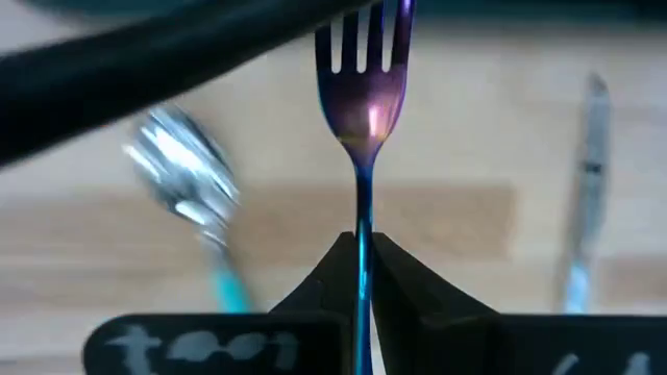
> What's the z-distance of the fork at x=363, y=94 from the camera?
about 9.8 cm
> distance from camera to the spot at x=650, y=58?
about 19.6 cm
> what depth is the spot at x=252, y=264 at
about 18.4 cm
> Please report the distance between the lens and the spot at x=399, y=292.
about 6.9 cm
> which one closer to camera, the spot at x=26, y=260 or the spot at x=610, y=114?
the spot at x=26, y=260
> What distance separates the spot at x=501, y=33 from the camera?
about 17.7 cm
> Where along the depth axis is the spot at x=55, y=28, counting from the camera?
about 14.4 cm
